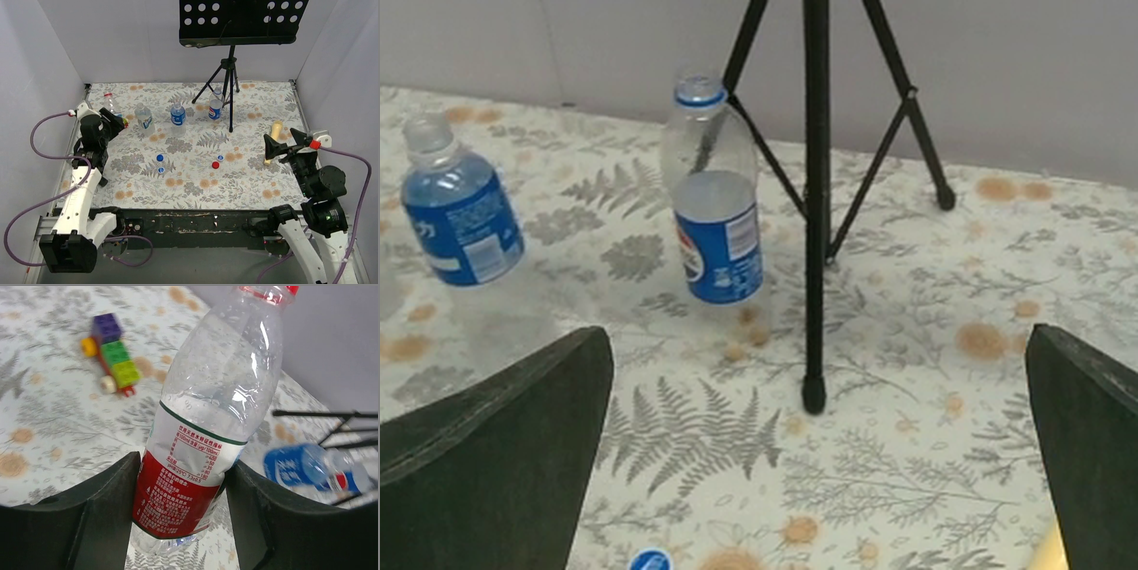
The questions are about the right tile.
[request] Find the depth of point (406, 266). Tell me briefly.
[reply] Its depth is about 70.7 centimeters.
[request] Find the depth of point (1092, 175). Tell me briefly.
[reply] Its depth is about 74.1 centimeters.
[request] Find the depth of the tripod at pixel (816, 63). Tell me briefly.
[reply] Its depth is about 46.8 centimeters.
[request] Find the depth of point (560, 288). Tell me briefly.
[reply] Its depth is about 67.1 centimeters.
